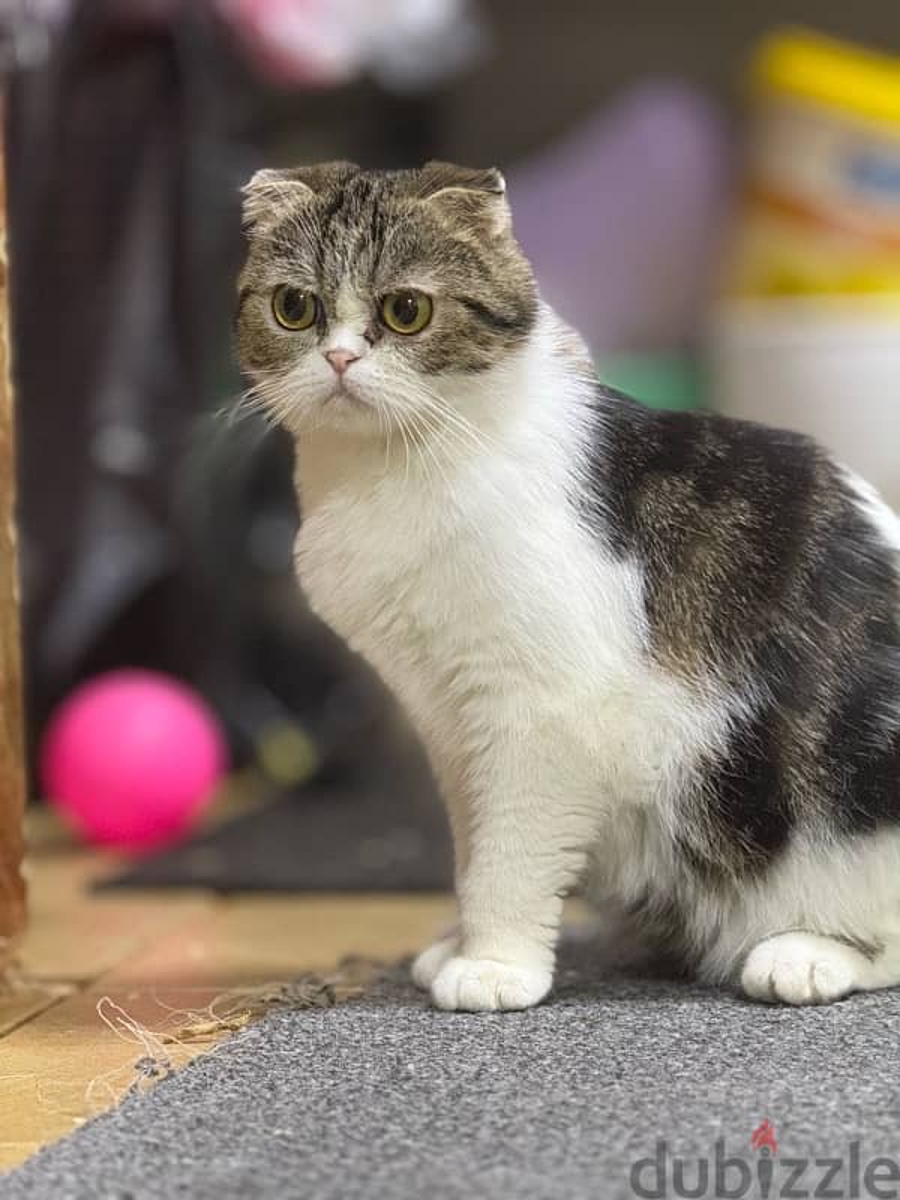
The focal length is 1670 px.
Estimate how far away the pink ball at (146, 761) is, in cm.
243.0
